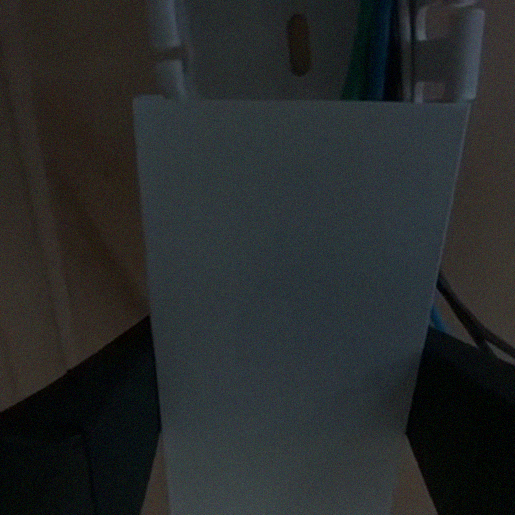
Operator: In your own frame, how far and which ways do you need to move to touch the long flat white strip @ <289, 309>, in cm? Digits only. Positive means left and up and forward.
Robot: 0.3, 1.9, -2.4
